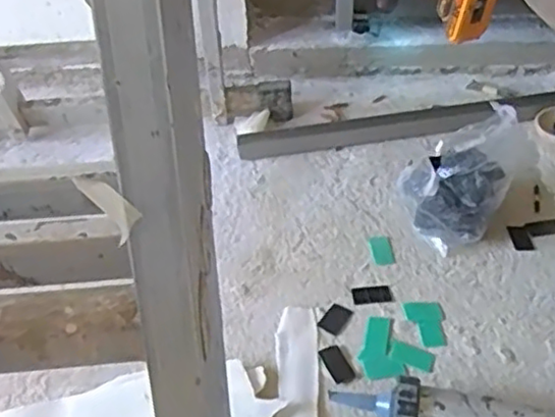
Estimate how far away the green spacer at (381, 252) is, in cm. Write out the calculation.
Endpoints: (378, 236), (385, 265)
Real size ≈ 4.4 cm
Size in the image = √((385 - 378)² + (265 - 236)²) = 30 px
Focal length ≈ 690 px
Distance from the camera = focal length × real size / size in the image = 690 × 4.4 / 30 = 101.2 cm
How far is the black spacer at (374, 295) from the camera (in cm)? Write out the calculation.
Endpoints: (352, 297), (392, 293)
Real size ≈ 5.5 cm
Size in the image = √((392 - 352)² + (297 - 293)²) = 40 px
Distance from the camera = focal length × real size / size in the image = 690 × 5.5 / 40 = 94.9 cm
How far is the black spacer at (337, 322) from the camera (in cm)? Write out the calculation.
Endpoints: (343, 306), (327, 332)
Real size ≈ 4.1 cm
Size in the image = √((343 - 327)² + (332 - 306)²) = 31 px
Distance from the camera = focal length × real size / size in the image = 690 × 4.1 / 31 = 91.3 cm
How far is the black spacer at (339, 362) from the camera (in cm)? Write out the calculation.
Endpoints: (326, 347), (349, 383)
Real size ≈ 5.2 cm
Size in the image = √((349 - 326)² + (383 - 347)²) = 43 px
Distance from the camera = focal length × real size / size in the image = 690 × 5.2 / 43 = 83.4 cm
